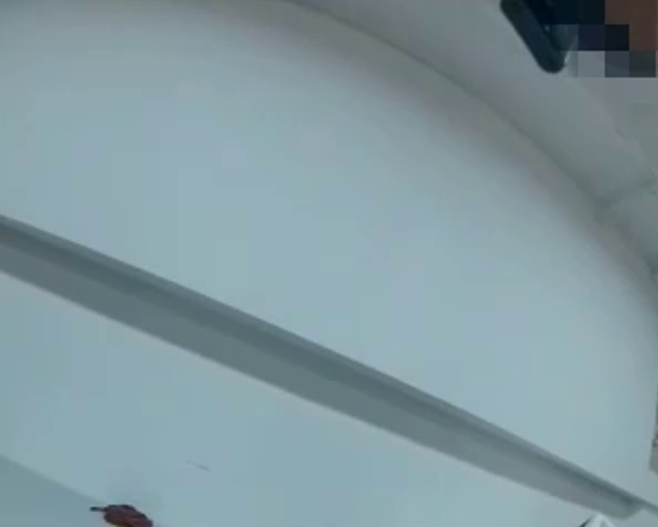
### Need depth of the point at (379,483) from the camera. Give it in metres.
About 0.913 m.

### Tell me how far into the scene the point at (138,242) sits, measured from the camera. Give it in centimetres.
I'd say 85.6 cm.

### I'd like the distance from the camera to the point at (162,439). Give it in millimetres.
Approximately 792 mm.

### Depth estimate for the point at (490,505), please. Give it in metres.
0.992 m, roughly.

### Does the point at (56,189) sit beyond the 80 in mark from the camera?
no

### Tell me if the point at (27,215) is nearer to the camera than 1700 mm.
yes

